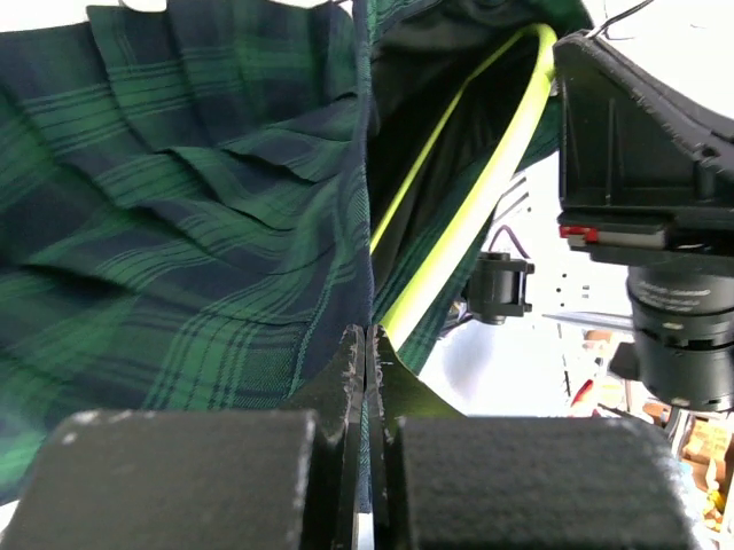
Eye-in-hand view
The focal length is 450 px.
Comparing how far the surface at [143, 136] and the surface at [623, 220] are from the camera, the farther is the surface at [143, 136].
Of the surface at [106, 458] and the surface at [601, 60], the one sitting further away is the surface at [601, 60].
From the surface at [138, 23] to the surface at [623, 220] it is thirty-seven centimetres.
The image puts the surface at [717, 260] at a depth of nineteen centimetres.
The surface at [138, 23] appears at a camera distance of thirty-four centimetres.
